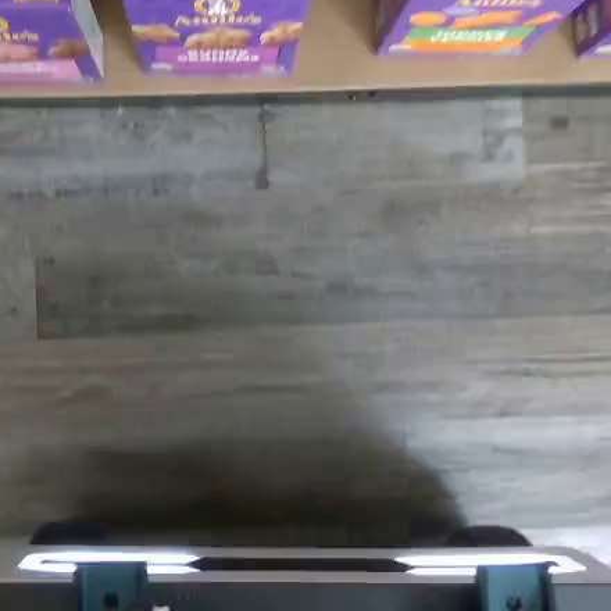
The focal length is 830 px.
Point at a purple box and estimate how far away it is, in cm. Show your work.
Pixel: (215, 10)
Edges: (127, 10), (307, 10)
Span in pixels = 307 − 127 = 180 px
Real span ≈ 13.6 cm
Distance from the camera = focal length × real span ÷ span in pixels = 830 × 13.6 ÷ 180 = 62.7 cm
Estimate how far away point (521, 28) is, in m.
0.718
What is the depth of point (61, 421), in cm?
84.0
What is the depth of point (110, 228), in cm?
85.2
